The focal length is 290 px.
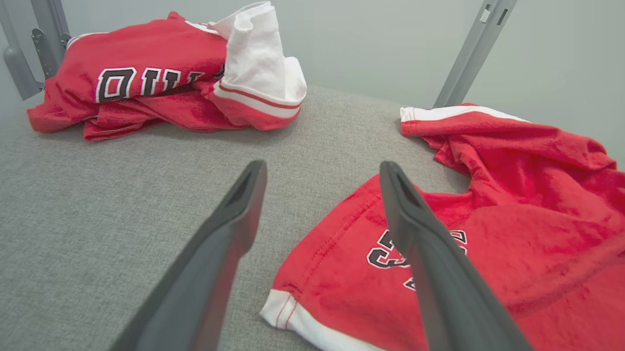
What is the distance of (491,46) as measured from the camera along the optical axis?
63.6 cm

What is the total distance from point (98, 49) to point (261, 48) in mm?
142

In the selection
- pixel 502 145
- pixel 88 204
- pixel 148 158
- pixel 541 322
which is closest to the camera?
pixel 541 322

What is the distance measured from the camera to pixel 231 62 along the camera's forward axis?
8.12 inches

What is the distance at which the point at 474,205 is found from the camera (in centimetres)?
23.4

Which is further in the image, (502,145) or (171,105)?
(502,145)

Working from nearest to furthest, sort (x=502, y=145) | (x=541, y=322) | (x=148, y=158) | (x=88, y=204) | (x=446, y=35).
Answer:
(x=541, y=322), (x=88, y=204), (x=148, y=158), (x=502, y=145), (x=446, y=35)

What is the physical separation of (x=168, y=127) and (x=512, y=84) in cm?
78.6

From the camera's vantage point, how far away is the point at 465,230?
203mm

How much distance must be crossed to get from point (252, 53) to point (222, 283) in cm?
18.9

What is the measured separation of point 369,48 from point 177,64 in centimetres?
53.6

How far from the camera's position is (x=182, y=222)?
0.651 feet

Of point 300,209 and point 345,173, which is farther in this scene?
point 345,173

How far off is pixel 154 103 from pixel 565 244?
0.32 metres

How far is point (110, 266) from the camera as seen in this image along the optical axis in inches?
6.69

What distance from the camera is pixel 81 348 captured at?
141mm

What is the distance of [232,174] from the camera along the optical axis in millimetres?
236

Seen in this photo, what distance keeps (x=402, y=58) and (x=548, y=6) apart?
12.71 inches

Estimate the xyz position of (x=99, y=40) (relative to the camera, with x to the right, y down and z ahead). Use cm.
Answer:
(-18.8, -11.9, 23.9)

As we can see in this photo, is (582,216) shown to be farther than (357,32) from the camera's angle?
No

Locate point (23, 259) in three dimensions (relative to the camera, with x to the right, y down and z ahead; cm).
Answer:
(-17.0, 5.0, 16.3)

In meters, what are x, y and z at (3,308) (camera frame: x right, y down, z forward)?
(-0.163, 0.071, 0.145)

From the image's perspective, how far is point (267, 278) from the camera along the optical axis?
0.593ft
